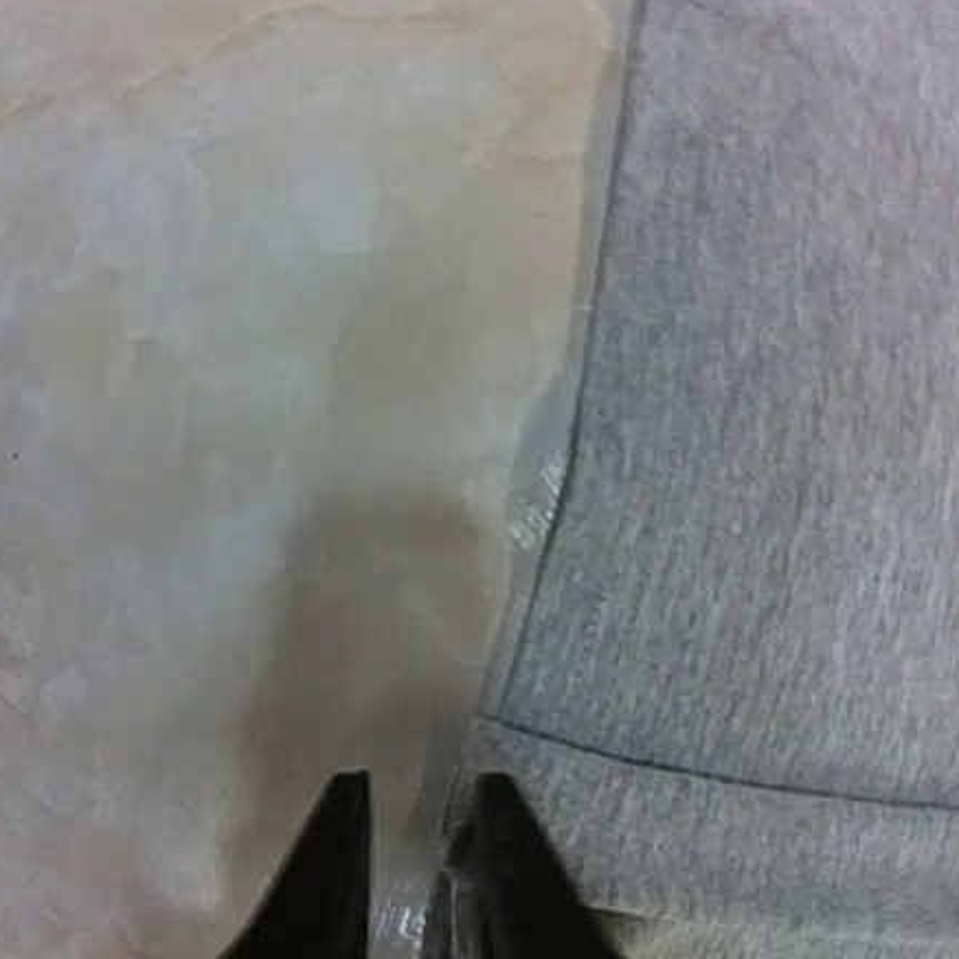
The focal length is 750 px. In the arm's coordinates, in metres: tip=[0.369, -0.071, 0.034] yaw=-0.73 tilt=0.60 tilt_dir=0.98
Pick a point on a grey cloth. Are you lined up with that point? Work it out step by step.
Grey cloth: at (808, 705)
Spot straight below the gripper: (440, 747)
Gap right in the picture ≈ 0.068 m
Gap up in the picture ≈ 0.005 m
Picture right, in the arm's axes = (cos(yaw), sin(yaw)) = (cos(-0.73), sin(-0.73)) = (0.745, -0.667)
Picture up, in the arm's axes = (-sin(yaw), cos(yaw)) = (0.667, 0.745)
Move = gap right · picture right + gap up · picture up = 0.068 · (0.745, -0.667) + 0.005 · (0.667, 0.745) = (0.054, -0.042) m
Goal = tip + move = (0.369, -0.071) + (0.054, -0.042) = (0.423, -0.113) m
Distance to move = √(0.054² + (-0.042)²) = 0.068 m
Lined up (within 0.02 m)? 0.068 ≥ 0.02, so no
